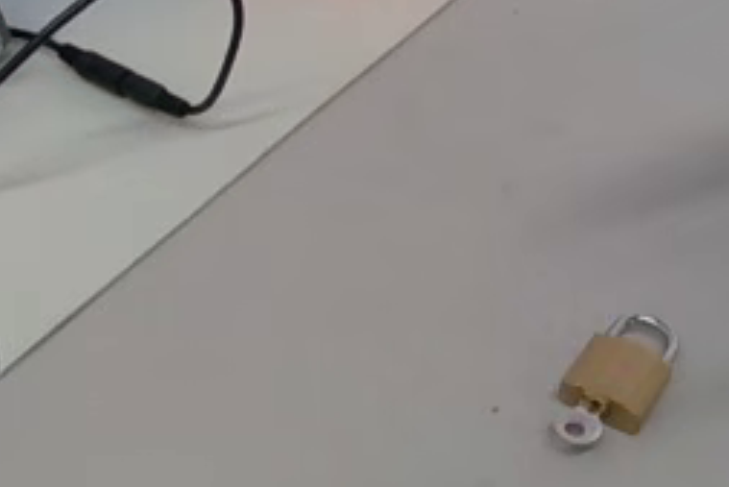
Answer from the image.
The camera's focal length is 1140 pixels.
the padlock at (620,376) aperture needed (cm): 2
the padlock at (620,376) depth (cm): 32
